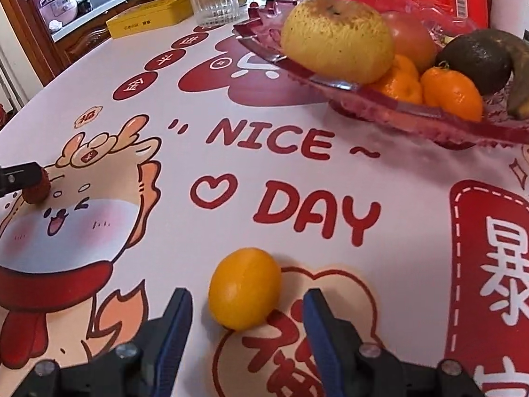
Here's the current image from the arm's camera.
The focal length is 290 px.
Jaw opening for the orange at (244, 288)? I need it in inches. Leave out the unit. 1.2
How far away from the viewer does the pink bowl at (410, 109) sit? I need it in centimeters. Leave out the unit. 9.9
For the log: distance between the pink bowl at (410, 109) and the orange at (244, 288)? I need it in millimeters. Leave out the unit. 102
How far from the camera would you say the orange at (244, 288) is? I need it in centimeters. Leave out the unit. 11.4
